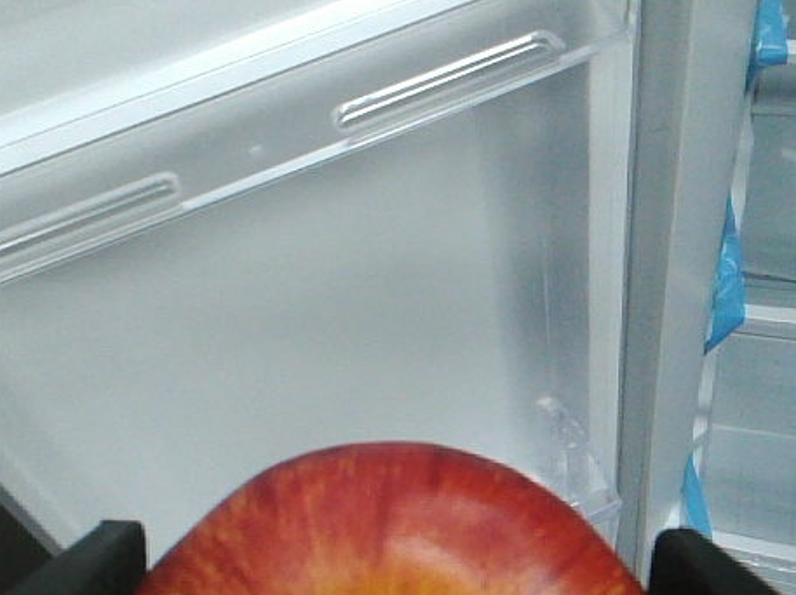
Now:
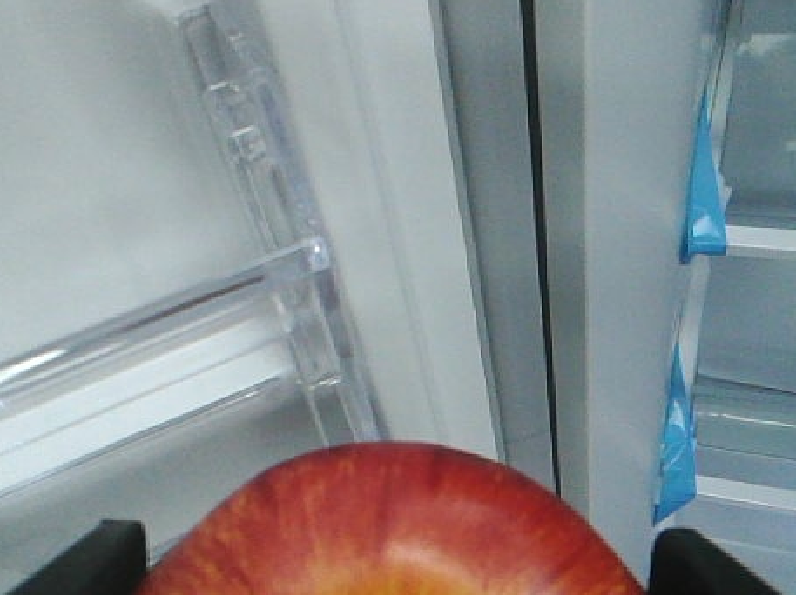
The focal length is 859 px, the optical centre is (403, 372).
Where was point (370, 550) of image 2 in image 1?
moved
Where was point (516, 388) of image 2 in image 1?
[648, 88]
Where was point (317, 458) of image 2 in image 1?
on the gripper
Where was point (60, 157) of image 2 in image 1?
out of view
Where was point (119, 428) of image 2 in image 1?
[412, 18]
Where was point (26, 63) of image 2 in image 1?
out of view
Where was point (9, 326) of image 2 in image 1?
out of view
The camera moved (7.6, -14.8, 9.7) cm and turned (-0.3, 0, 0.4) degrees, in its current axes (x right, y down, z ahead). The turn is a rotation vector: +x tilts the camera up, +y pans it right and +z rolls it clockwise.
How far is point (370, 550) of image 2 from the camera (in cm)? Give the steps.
In image 1: it moved, so can't triangulate
Depth by eye ~ 9.6 cm
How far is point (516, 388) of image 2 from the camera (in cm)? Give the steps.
In image 1: (648, 88)
Lens distortion: small
Without the rotation = (648, 88) rotated by (0.3, 0, -0.4) degrees = (646, 81)
Disparity in y = 81 - 388 = -307 px
Pixels from centre = 81 - 372 = -291 px
Depth = (focal length * move down - pixels from centre * move ahead) / disparity = (859 * (-14.8) - (-291) * 9.7) / (-307) = (-12713.2 - (-2822.7)) / (-307) = -9890.5 / (-307) = 32.2 cm
